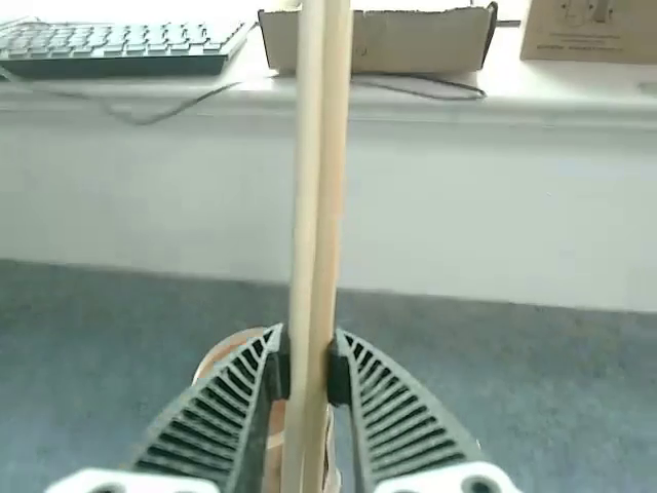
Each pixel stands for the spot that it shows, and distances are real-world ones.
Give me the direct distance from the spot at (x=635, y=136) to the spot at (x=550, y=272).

Approximately 17.1 cm.

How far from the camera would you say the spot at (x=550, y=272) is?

Approximately 51.2 cm.

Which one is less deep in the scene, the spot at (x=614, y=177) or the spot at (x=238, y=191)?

The spot at (x=614, y=177) is closer to the camera.

